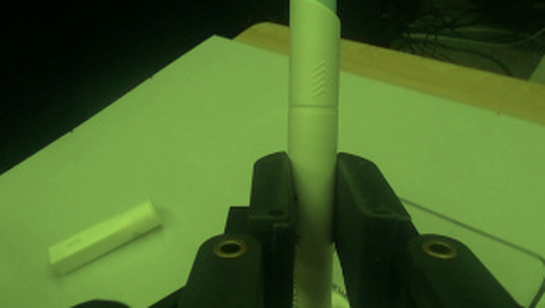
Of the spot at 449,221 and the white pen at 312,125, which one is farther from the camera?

spot at 449,221

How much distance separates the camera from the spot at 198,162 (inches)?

15.6

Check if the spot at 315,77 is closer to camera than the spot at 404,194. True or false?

True.

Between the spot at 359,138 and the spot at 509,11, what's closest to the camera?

spot at 359,138

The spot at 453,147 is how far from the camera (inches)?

14.3

